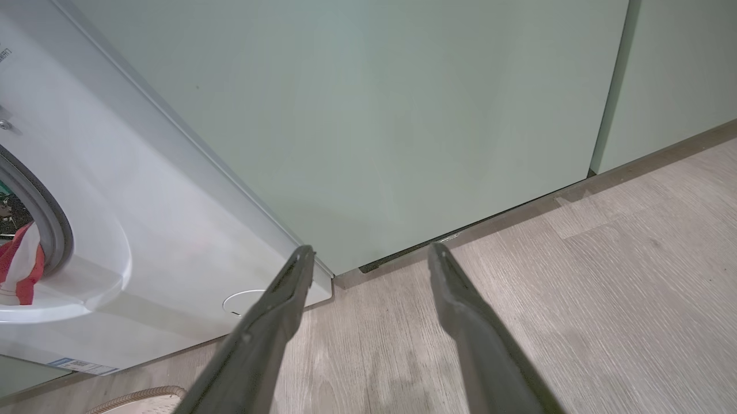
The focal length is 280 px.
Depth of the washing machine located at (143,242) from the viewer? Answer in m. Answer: Maybe 0.319 m.
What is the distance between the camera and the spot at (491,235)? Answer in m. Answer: It's roughly 0.499 m from the lens.
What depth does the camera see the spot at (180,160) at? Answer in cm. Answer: Roughly 26.3 cm.
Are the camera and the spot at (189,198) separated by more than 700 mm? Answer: no
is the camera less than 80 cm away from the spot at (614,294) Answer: yes
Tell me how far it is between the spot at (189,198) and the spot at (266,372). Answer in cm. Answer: About 27.6 cm.
